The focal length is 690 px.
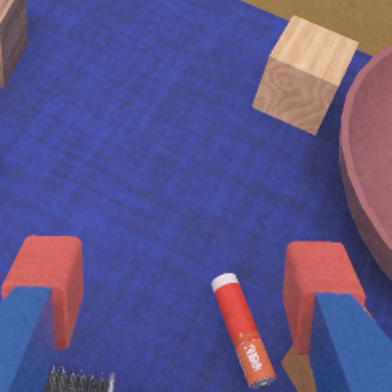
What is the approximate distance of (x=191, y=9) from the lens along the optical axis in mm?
379

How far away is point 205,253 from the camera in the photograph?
11.38 inches

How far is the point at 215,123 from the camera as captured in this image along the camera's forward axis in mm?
333

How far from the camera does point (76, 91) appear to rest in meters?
0.330

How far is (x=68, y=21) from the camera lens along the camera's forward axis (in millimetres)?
356

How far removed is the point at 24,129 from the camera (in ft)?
1.020
